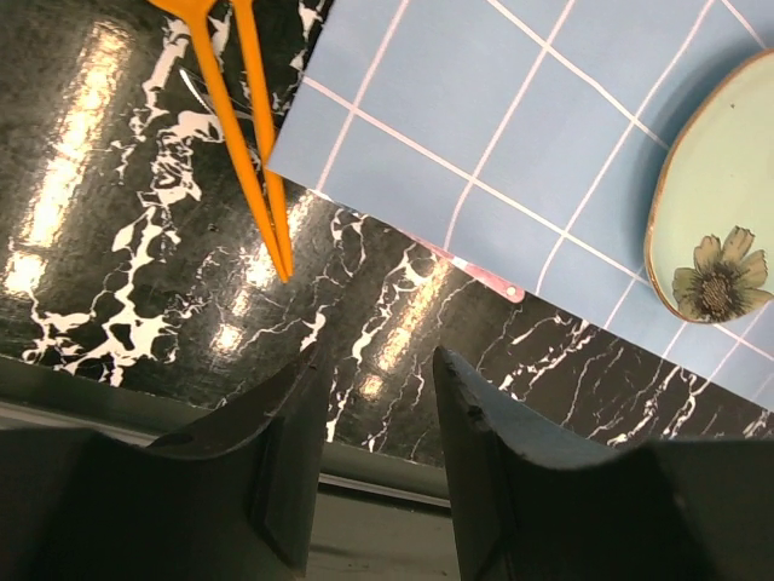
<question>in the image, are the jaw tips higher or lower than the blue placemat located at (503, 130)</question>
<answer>Lower.</answer>
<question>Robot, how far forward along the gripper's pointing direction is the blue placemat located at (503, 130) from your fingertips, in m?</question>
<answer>Approx. 0.168 m.</answer>
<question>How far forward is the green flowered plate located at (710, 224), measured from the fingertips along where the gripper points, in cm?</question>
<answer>Approx. 18.3 cm.</answer>
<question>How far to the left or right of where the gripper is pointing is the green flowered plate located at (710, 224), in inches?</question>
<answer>9.4 in to the right.</answer>
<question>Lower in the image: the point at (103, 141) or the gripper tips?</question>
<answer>The gripper tips.</answer>
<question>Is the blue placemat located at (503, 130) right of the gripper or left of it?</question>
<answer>Right.</answer>
